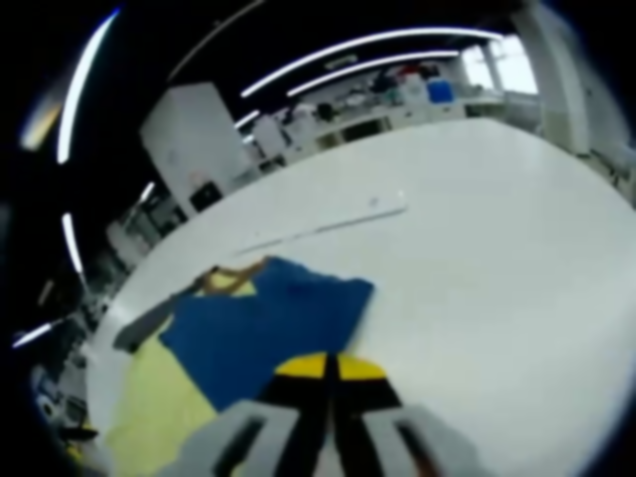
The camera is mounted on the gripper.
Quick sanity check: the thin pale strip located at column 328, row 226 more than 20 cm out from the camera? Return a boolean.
true
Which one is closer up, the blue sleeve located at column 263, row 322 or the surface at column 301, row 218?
blue sleeve located at column 263, row 322
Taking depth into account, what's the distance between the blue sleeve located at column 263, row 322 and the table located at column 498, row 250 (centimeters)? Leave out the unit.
21.7
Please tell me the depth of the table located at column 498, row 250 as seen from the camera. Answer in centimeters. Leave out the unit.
13.5
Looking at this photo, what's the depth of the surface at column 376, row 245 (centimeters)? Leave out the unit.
20.7
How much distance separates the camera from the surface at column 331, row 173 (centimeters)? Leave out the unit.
47.9
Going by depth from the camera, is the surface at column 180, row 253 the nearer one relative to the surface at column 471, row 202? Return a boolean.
false
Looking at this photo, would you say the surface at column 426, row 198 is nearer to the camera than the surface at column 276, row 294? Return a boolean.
false
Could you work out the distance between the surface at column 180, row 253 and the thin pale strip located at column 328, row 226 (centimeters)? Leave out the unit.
58.4
